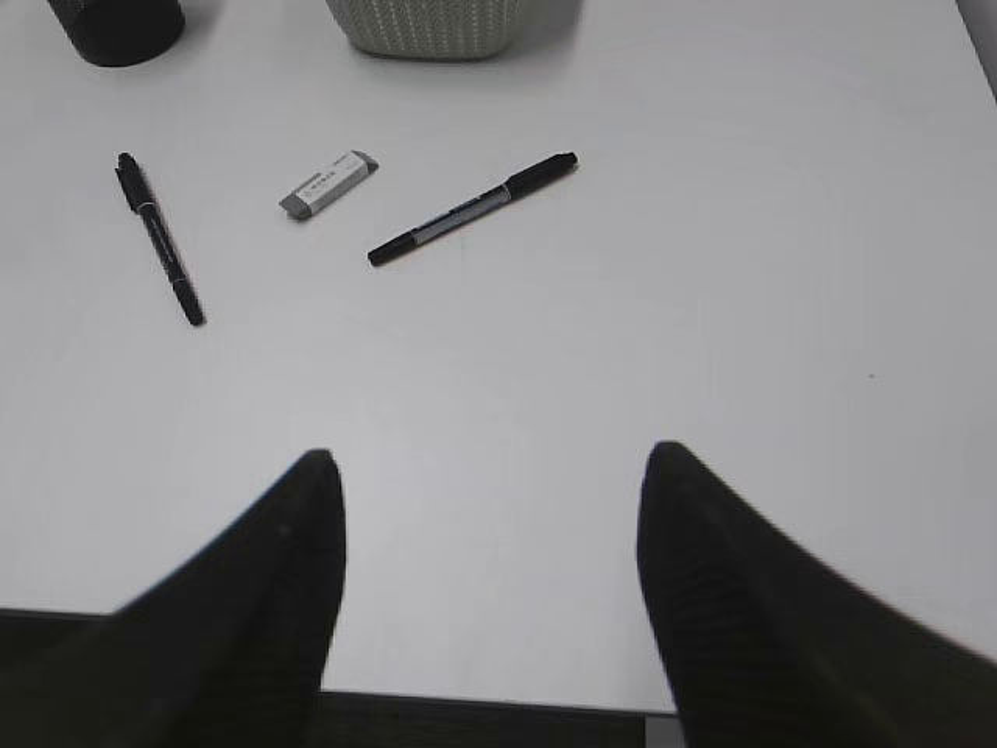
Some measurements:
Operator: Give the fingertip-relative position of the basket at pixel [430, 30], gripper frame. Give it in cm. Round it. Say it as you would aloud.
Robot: left three centimetres / up five centimetres / forward forty-three centimetres
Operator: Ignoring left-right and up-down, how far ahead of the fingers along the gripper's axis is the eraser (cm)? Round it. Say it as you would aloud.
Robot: thirty-five centimetres
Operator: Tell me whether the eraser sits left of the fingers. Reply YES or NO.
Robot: YES
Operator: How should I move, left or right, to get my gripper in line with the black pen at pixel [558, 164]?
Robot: right
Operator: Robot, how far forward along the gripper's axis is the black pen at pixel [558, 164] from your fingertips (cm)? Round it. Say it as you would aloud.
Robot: thirty-six centimetres
